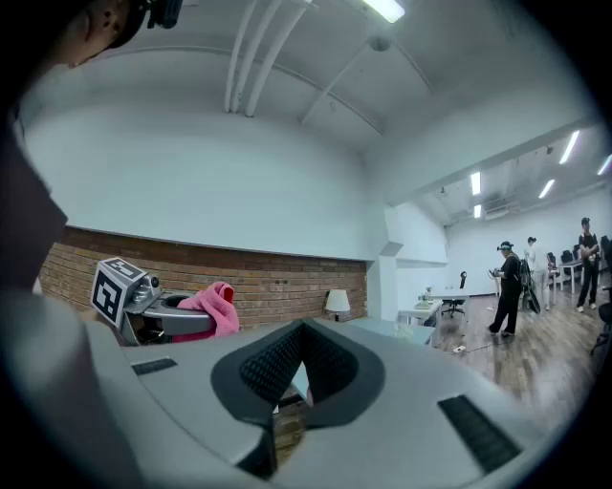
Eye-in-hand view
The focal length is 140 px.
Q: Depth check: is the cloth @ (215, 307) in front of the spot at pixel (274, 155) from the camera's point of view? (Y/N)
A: Y
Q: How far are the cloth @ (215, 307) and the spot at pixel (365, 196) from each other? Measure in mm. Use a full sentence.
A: The segment joining the cloth @ (215, 307) and the spot at pixel (365, 196) has a length of 1972 millimeters.
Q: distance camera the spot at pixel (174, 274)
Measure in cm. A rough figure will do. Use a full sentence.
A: The spot at pixel (174, 274) is at a depth of 75 centimeters.
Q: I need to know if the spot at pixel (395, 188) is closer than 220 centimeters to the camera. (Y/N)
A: Y
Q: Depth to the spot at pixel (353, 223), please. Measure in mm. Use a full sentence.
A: The distance between the lens and the spot at pixel (353, 223) is 1516 millimeters.
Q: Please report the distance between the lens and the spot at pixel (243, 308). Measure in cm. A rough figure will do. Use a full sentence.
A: Along the camera's viewing axis, the spot at pixel (243, 308) is 94 centimeters out.
